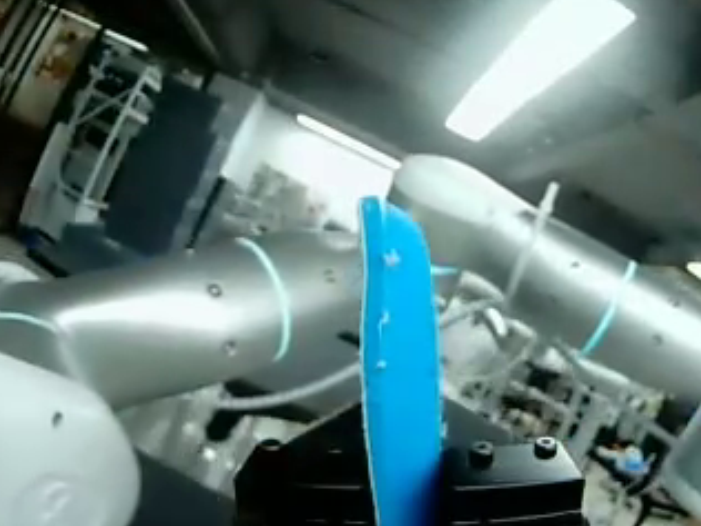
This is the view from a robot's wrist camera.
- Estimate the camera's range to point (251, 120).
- approx. 5.05 meters
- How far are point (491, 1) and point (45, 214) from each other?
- approx. 4.15 meters
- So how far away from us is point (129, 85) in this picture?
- approx. 4.01 meters
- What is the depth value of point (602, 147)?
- approx. 3.10 meters
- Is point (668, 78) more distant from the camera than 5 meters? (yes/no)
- no
